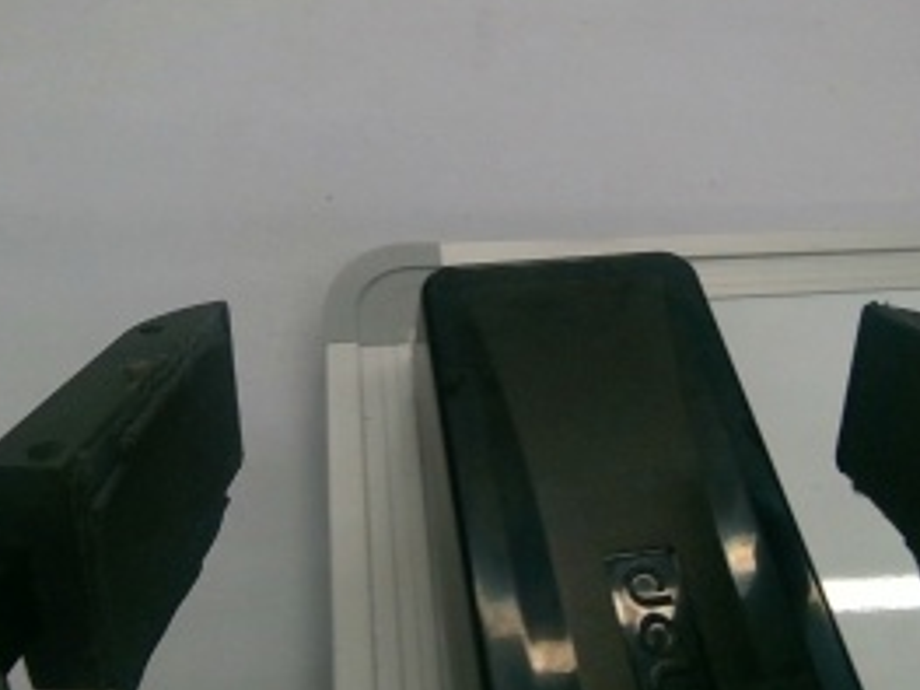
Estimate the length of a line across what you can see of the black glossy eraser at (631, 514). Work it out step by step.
Real size ≈ 4.8 cm
Edge pixels: (461, 542), (782, 491)
Size in pixels = √((782 − 461)² + (542 − 491)²) = 325 px
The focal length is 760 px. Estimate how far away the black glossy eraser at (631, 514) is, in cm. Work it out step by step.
Distance from the camera = focal length × real size / size in pixels = 760 × 4.8 / 325 = 11.2 cm
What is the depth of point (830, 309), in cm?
16.9
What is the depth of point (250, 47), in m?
0.219
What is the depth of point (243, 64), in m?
0.215
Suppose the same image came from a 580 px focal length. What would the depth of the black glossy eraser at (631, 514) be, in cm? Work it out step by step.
Distance from the camera = focal length × real size / size in pixels = 580 × 4.8 / 325 = 8.6 cm
